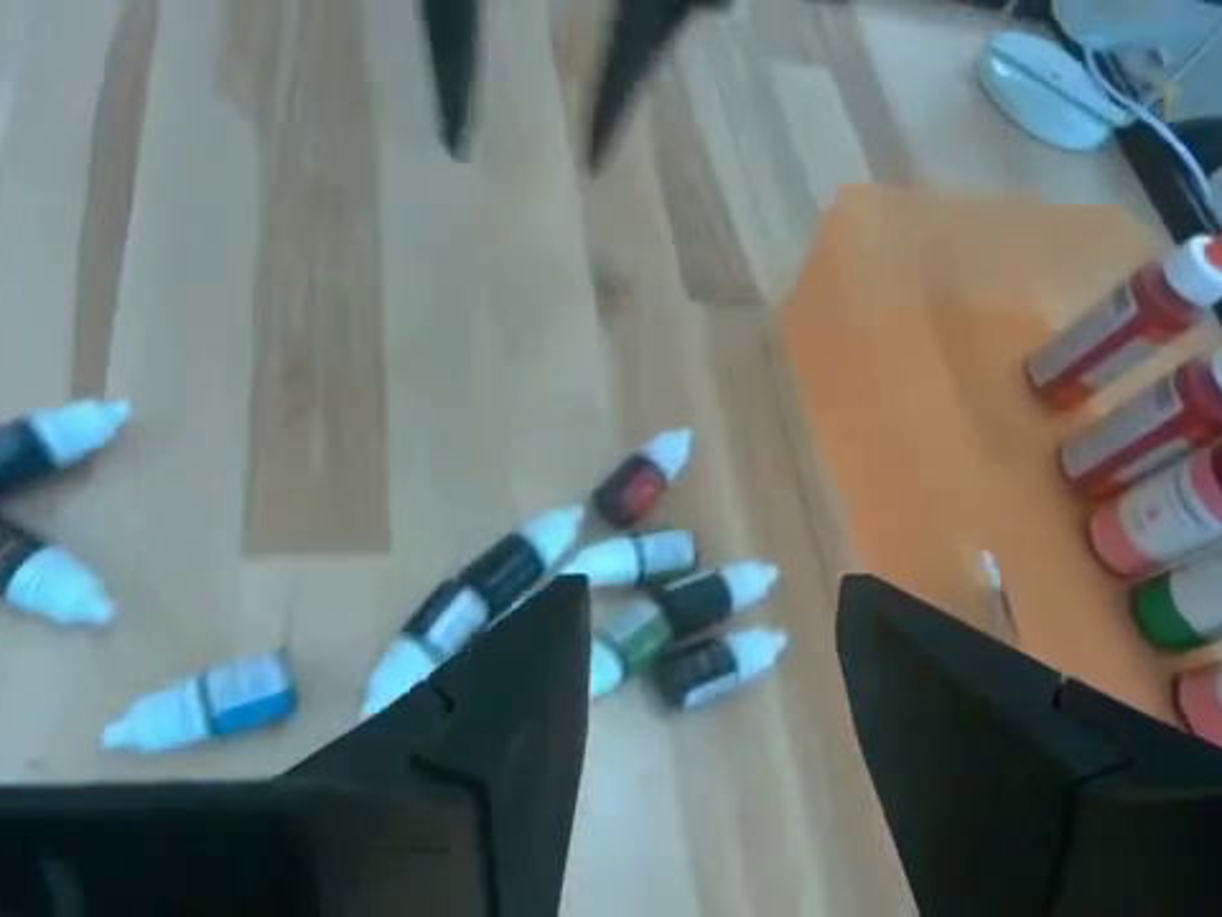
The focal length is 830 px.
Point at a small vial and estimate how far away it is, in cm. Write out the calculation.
Location: (235, 699)
Endpoints: (189, 675), (205, 740)
Size in the image = √((205 − 189)² + (740 − 675)²) = 67 px
Real size ≈ 1.8 cm
Depth = focal length × real size ÷ size in the image = 830 × 1.8 ÷ 67 = 22.3 cm
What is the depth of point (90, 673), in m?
0.23
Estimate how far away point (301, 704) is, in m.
0.25
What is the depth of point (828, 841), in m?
0.28
